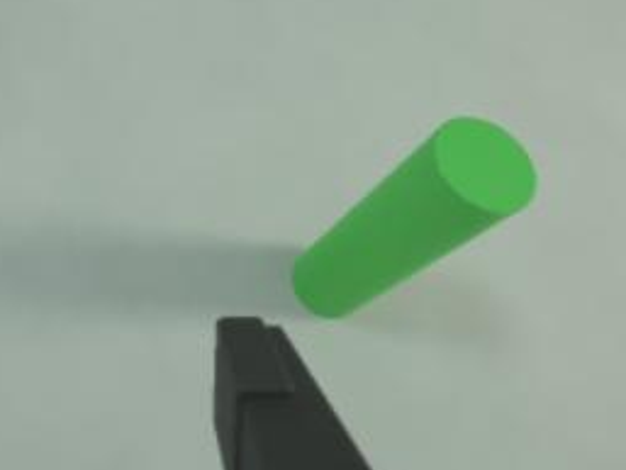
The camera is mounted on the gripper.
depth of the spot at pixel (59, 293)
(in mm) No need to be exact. 196 millimeters
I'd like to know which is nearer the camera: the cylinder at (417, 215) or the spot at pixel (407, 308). the cylinder at (417, 215)
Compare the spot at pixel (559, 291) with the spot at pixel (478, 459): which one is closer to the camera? the spot at pixel (478, 459)
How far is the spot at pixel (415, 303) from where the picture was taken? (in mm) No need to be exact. 250 millimeters
